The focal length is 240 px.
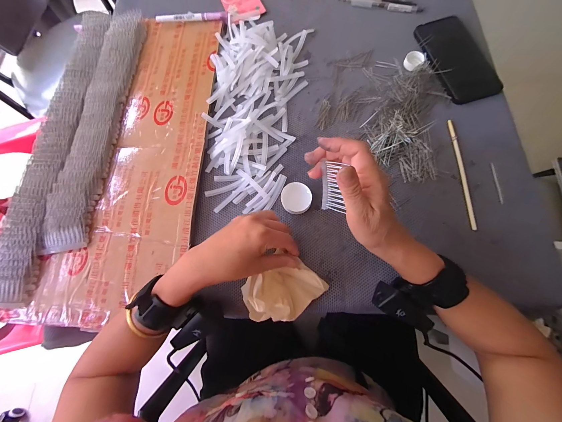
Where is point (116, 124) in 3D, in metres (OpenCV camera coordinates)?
(-0.277, -0.145, 0.403)

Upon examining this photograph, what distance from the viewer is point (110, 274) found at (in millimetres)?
340

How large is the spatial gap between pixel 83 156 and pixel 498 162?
2.064 feet

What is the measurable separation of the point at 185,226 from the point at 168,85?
0.26 meters

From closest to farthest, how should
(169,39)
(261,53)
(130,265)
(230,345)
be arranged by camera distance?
(130,265), (261,53), (169,39), (230,345)

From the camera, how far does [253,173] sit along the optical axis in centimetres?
36.7

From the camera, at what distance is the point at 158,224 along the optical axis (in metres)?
0.35

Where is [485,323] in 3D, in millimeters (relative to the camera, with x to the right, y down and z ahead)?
(216, 119, 253)

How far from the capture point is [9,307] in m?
0.34

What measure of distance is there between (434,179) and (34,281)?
59.6 cm

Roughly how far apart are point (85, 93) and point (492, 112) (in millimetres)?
667

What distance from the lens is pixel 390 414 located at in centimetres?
23.1

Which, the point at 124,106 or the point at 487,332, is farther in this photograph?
the point at 124,106

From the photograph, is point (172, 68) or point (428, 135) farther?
point (172, 68)

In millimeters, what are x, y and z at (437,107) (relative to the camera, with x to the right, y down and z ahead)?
(250, -164, 381)

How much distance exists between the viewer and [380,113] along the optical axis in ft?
1.17

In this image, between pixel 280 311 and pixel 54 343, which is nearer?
pixel 280 311

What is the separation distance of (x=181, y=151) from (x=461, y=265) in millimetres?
437

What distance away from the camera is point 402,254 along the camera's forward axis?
24.3 centimetres

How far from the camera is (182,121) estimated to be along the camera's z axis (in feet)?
1.30

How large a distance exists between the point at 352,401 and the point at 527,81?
7.615ft

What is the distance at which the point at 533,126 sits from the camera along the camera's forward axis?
1.57m

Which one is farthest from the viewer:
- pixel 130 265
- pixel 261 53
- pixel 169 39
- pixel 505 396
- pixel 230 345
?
pixel 230 345
